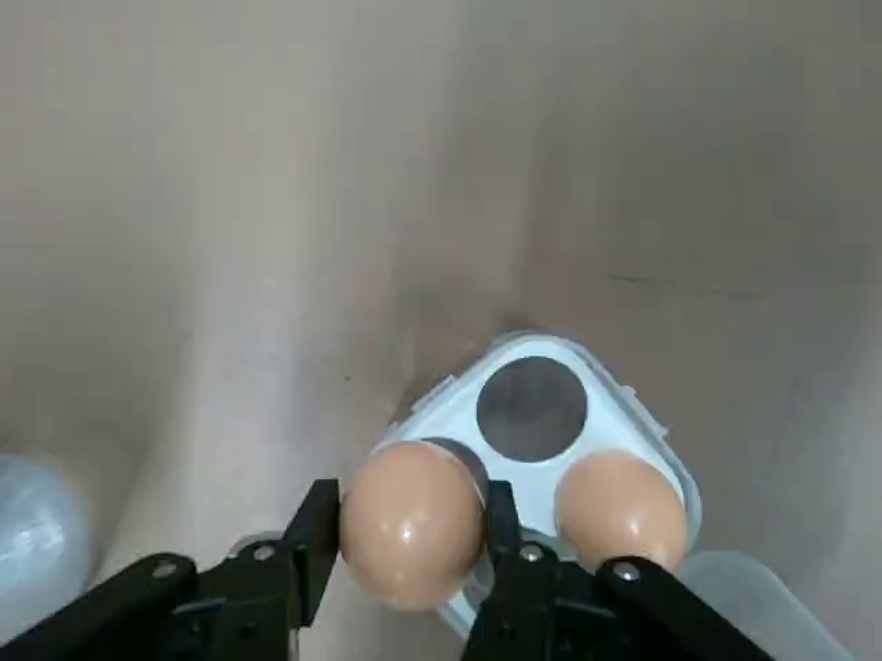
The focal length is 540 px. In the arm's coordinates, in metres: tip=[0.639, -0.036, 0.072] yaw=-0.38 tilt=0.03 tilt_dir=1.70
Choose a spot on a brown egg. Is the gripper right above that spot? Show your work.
Brown egg: pixel (411, 530)
Where the gripper would land: (415, 511)
Error right in the picture ≈ 0.001 m
Error up in the picture ≈ 0.006 m, ignoring height (the point only appears below the landing spot because of the viewpoint)
Picture right, in the arm's axes = (cos(yaw), sin(yaw)) = (cos(-0.38), sin(-0.38)) = (0.929, -0.371)
Picture up, in the arm's axes = (-sin(yaw), cos(yaw)) = (0.371, 0.929)
Move = error right × picture right + error up × picture up = 0.001 × (0.929, -0.371) + 0.006 × (0.371, 0.929) = (0.003, 0.005) m
Goal = tip + move = (0.639, -0.036) + (0.003, 0.005) = (0.642, -0.031) m
Distance to move = √(0.003² + 0.005²) = 0.006 m
Lined up (within 0.02 m)? 0.006 < 0.02, so yes
